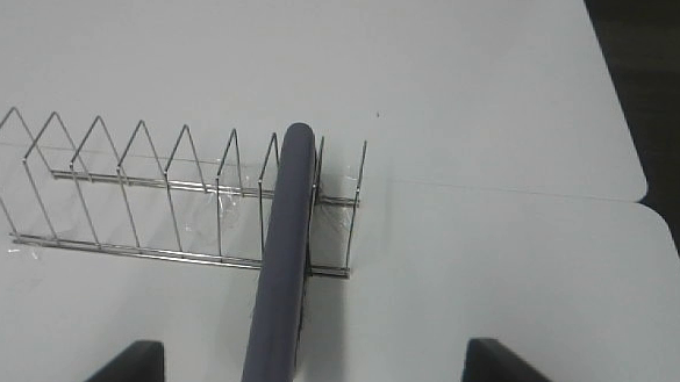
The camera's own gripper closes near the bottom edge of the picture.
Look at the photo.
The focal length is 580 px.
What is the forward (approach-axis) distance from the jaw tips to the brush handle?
19.1 cm
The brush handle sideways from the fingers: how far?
Left: 2.0 cm
